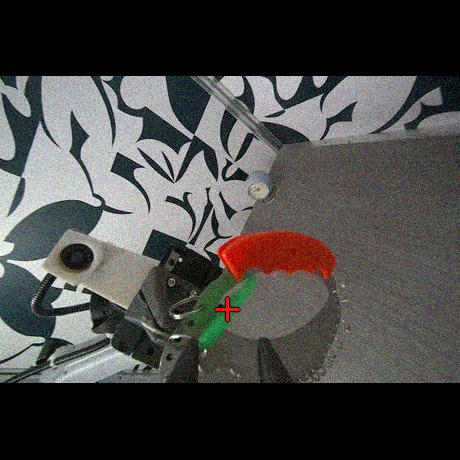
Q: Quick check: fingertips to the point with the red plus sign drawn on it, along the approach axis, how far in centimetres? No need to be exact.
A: 2cm
